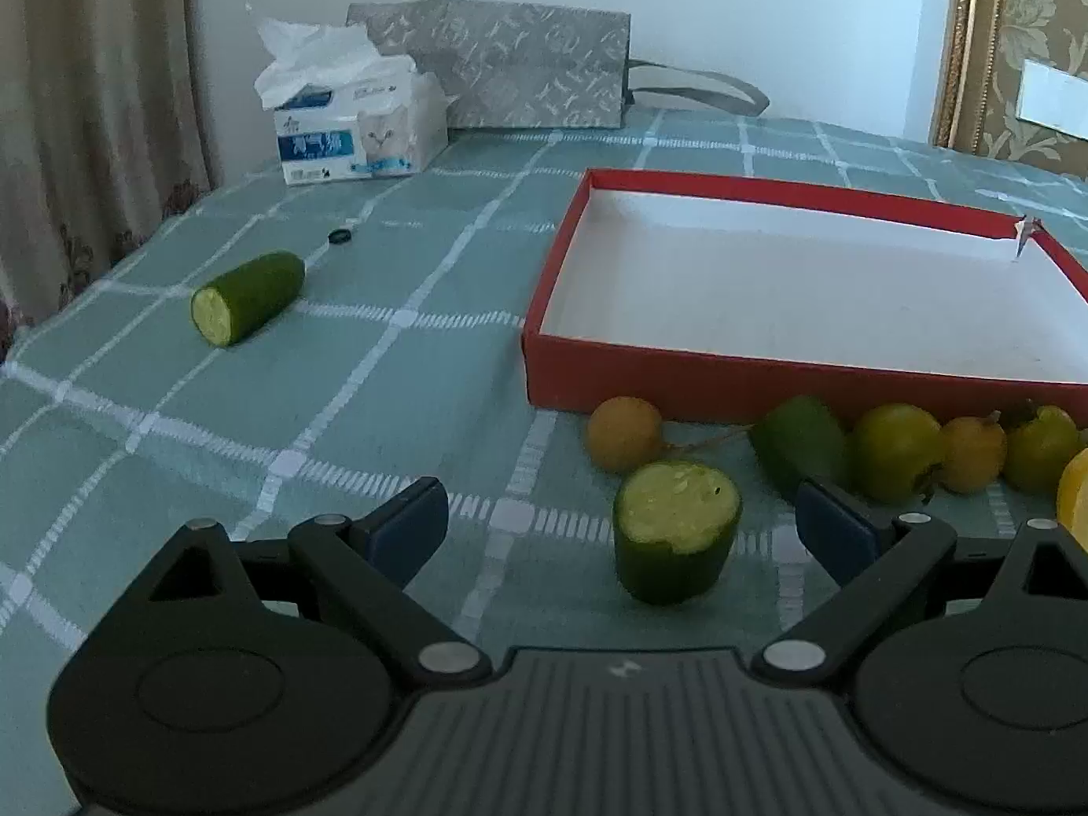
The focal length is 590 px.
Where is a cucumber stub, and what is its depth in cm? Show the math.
Position in the image: (674, 516)
Endpoints: (613, 518), (731, 548)
Span in pixels = √((731 - 613)² + (548 - 518)²) = 122 px
Actual span ≈ 3.2 cm
Distance from the camera = focal length × actual span / span in pixels = 590 × 3.2 / 122 = 15.5 cm
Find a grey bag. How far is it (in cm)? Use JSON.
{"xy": [521, 66], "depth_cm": 52.0}
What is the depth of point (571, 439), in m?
0.216
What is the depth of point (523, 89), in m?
0.526
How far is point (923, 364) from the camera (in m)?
0.261
